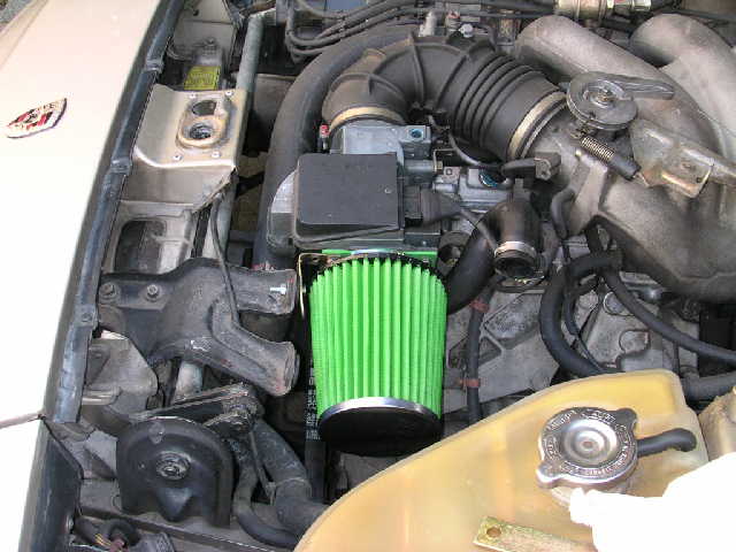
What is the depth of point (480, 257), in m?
1.00
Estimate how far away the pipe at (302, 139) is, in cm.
115.0
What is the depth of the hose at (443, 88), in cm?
108.0
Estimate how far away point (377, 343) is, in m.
0.88
